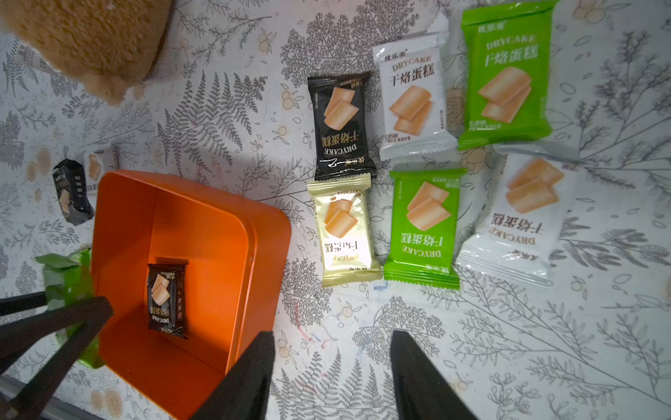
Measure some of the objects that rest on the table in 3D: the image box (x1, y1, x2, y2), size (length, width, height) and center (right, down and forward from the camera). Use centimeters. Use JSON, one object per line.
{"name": "white snack packet", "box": [455, 144, 583, 287], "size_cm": [8.2, 5.4, 1.8], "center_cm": [12.0, 0.3, 16.0]}
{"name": "yellow snack packet", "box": [307, 173, 382, 287], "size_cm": [8.2, 5.1, 2.0], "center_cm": [0.9, 1.6, 19.7]}

